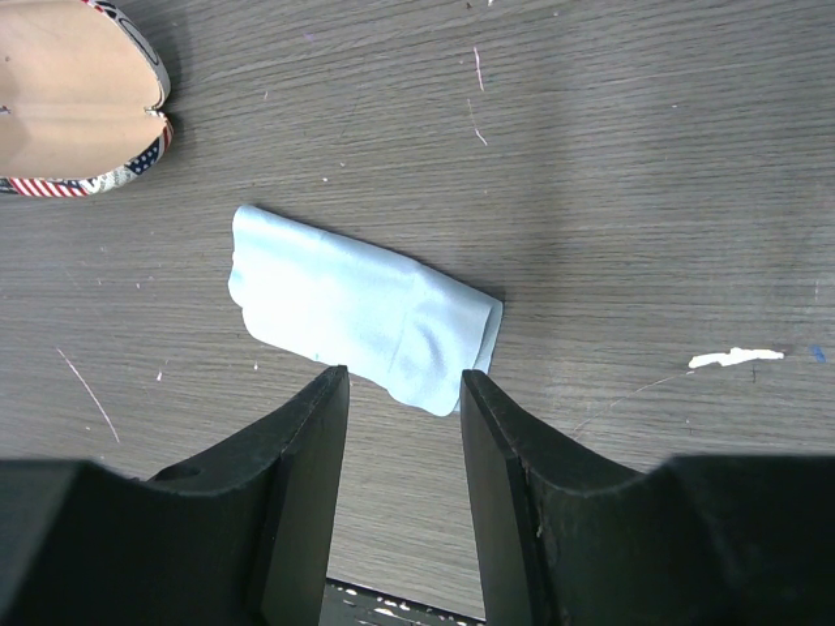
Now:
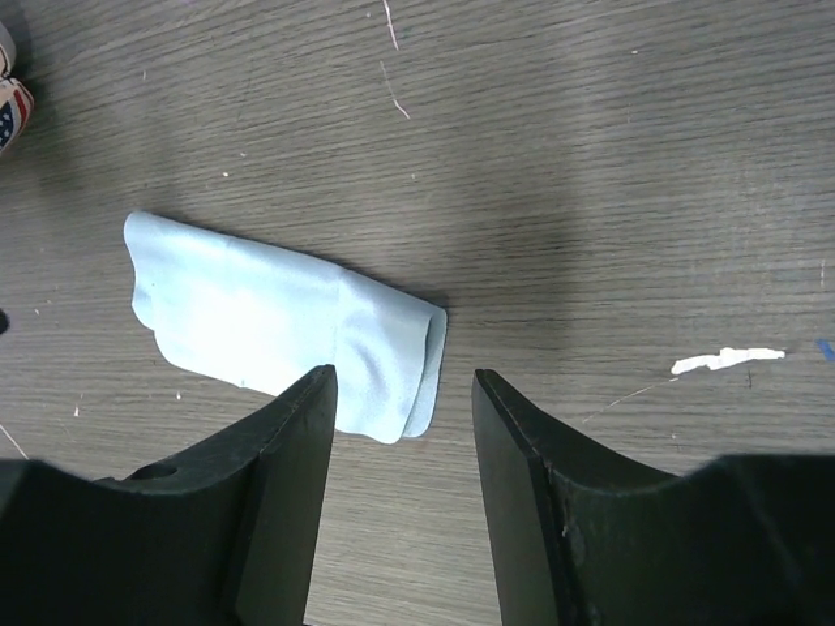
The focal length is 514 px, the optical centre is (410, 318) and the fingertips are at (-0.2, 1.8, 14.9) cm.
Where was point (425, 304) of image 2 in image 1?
[487, 297]
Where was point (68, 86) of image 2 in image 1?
[198, 99]
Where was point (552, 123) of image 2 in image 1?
[604, 157]
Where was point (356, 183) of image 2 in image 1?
[436, 194]
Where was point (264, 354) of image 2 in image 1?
[338, 332]
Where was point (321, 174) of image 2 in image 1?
[407, 184]
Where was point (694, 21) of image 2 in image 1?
[723, 86]
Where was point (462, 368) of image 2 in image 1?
[511, 354]
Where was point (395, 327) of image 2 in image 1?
[459, 315]
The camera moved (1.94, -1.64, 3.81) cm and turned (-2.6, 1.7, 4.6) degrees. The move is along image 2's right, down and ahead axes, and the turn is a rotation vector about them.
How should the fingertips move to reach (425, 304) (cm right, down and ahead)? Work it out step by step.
Match in image 1: (487, 297)
Lens distortion: small
With the camera's turn undone = (487, 297) rotated by (2.6, -1.7, -4.6) degrees = (469, 268)
Parallax in x = 469 − 425 = 44 px
Pixels from centre = 469 − 410 = 59 px
Depth = (focal length × move right − pixels from centre × move ahead) / parallax = (514 × 1.94 − 59 × 3.81) / 44 = (997.16 − 224.79) / 44 = 772.37 / 44 = 17.6 cm
Right of the camera = (x − centre x) × depth / focal length = (425 − 410) × 17.6 / 514 = 0.5 cm
Down from the camera = (y − centre y) × depth / focal length = (304 − 318) × 17.6 / 514 = -0.5 cm
Offset = (right, down, depth) − fingertips = (0.5, -0.5, 17.6) − (-0.2, 1.8, 14.9) = (0.7, -2.3, 2.7) cm
Would the fingertips close on that exact spot? no
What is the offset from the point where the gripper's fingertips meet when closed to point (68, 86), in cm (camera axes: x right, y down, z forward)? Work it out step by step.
Match in image 1: (198, 99)
Lens distortion: small
With the camera's turn undone = (198, 99) rotated by (2.6, -1.7, -4.6) degrees = (157, 87)
Parallax in x = 157 − 68 = 89 px
Pixels from centre = 157 − 410 = -253 px
Depth = (focal length × move right − pixels from centre × move ahead) / parallax = (514 × 1.94 − (-253) × 3.81) / 89 = (997.16 − (-963.93)) / 89 = 1961.09 / 89 = 22.0 cm
Right of the camera ≈ -14.8 cm
Down from the camera ≈ -10.1 cm
Offset = (right, down, depth) − fingertips = (-14.8, -10.1, 22.0) − (-0.2, 1.8, 14.9) = (-14.6, -11.9, 7.1) cm
Would the fingertips close on that exact spot? no
